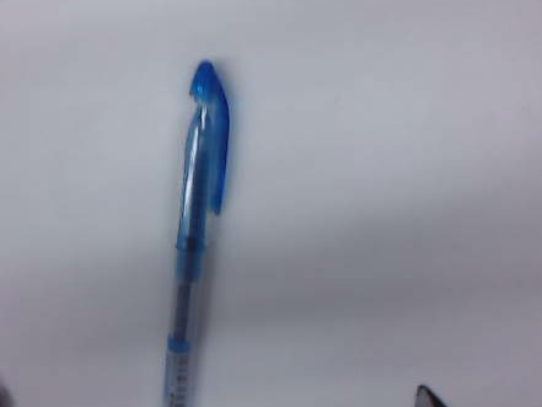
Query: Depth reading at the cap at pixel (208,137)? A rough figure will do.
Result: 202 mm
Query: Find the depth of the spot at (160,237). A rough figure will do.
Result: 216 mm
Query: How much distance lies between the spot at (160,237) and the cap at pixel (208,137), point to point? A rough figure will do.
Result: 45 mm
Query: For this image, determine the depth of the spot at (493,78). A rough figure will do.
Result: 195 mm
